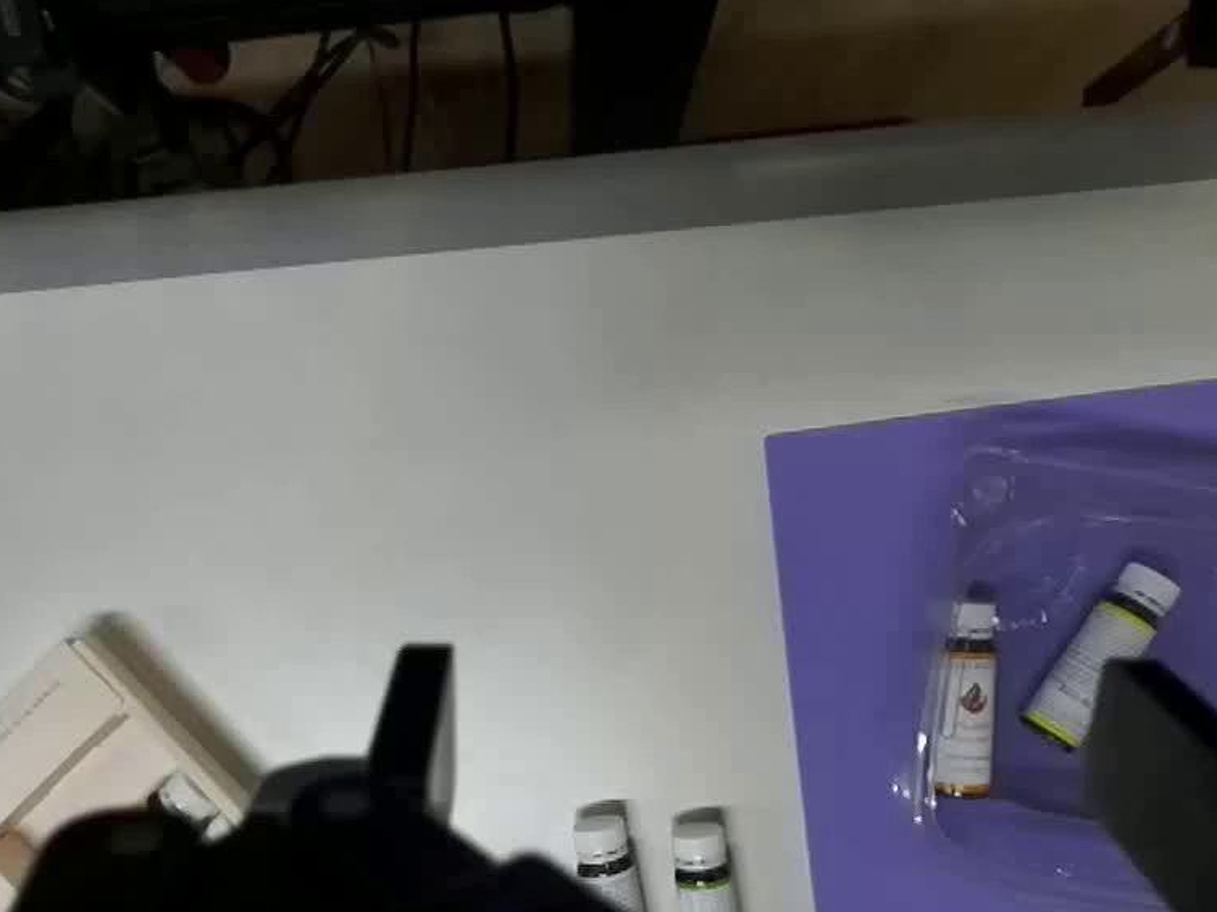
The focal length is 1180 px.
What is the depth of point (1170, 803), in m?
0.139
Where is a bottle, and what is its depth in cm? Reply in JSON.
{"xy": [1120, 628], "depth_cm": 48.2}
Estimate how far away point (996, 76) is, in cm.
125.0
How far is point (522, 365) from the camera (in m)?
0.482
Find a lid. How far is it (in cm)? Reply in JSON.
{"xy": [698, 833], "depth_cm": 49.1}
